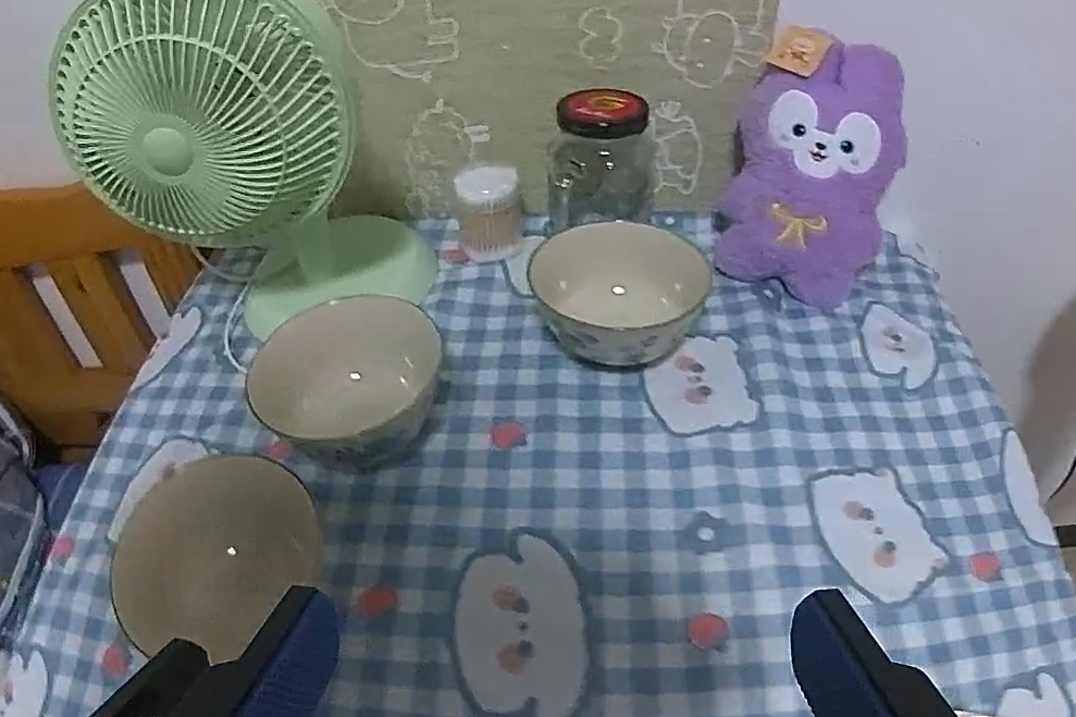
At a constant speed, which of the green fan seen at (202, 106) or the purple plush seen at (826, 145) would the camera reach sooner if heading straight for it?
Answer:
The green fan
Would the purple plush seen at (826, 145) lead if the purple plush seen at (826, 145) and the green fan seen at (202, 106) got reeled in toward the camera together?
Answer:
No
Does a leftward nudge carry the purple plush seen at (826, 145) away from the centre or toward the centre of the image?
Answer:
Toward the centre
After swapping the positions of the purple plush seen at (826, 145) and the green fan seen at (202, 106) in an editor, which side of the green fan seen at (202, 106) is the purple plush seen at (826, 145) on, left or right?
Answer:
Left
